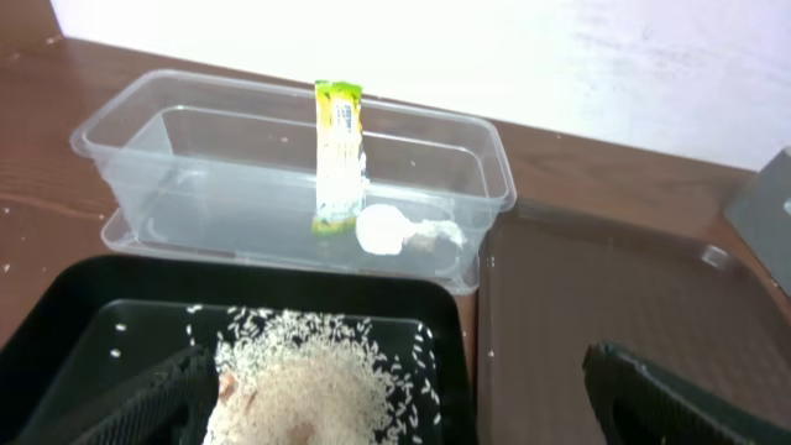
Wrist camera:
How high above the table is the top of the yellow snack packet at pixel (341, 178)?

Measured up from the table, the highest point of the yellow snack packet at pixel (341, 178) is at 11.7 cm.

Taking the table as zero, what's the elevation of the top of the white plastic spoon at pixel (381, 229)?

Measured up from the table, the highest point of the white plastic spoon at pixel (381, 229) is at 8.0 cm.

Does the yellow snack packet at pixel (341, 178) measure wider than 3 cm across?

Yep

